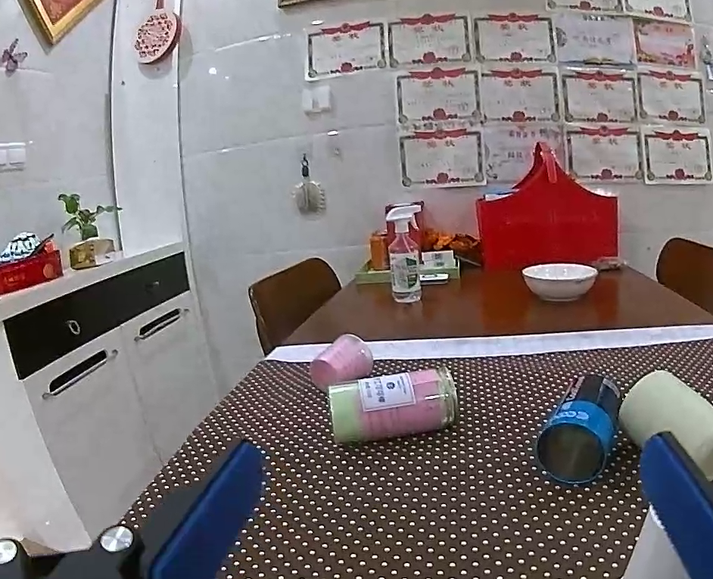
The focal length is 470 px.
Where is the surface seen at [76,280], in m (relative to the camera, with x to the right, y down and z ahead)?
(-0.804, -0.033, 1.155)

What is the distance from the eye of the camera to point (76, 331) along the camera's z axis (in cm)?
114.2

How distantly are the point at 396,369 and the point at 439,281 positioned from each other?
0.565m

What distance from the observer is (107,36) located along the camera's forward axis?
1.550 metres

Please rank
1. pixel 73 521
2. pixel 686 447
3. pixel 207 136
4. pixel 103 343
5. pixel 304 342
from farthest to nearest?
pixel 207 136 > pixel 103 343 > pixel 73 521 > pixel 304 342 > pixel 686 447

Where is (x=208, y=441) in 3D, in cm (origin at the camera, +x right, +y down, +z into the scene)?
(-18.6, 17.9, 52.7)

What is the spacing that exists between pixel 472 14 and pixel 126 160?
4.615 feet

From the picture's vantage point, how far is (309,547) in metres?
0.340

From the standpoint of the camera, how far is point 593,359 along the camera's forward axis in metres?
0.608

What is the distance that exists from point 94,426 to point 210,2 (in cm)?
151.0

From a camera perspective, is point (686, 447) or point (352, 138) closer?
point (686, 447)

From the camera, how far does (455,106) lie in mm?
1408

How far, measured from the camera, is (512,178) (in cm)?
141.9

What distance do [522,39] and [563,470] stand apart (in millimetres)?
1403

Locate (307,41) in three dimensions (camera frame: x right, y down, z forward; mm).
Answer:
(-204, -857, 1460)

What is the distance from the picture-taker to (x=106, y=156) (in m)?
1.667

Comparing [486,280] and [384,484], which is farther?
[486,280]

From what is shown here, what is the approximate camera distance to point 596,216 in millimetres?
1199

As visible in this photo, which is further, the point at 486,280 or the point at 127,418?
the point at 127,418

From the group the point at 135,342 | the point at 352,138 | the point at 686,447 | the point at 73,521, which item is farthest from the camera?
the point at 352,138

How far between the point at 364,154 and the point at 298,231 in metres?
0.350

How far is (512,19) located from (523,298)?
38.48 inches

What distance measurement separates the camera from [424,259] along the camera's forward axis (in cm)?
139.6
